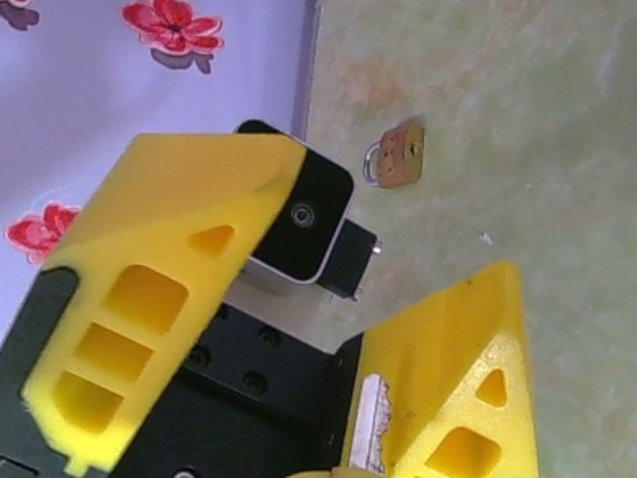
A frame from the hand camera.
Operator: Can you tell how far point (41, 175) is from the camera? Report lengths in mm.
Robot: 679 mm.
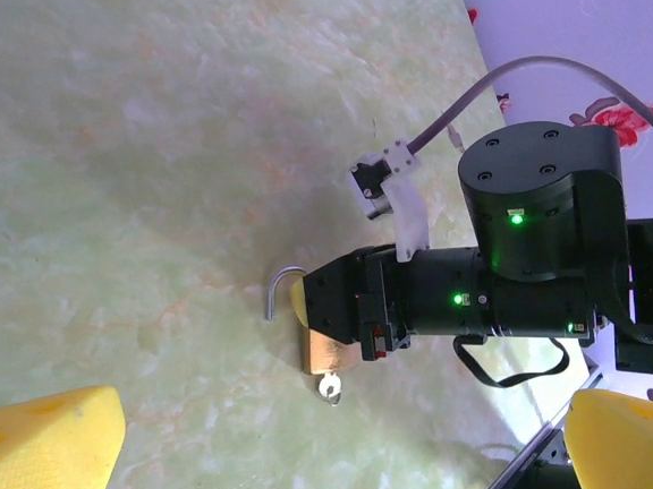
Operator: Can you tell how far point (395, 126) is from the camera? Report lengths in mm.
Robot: 519 mm.
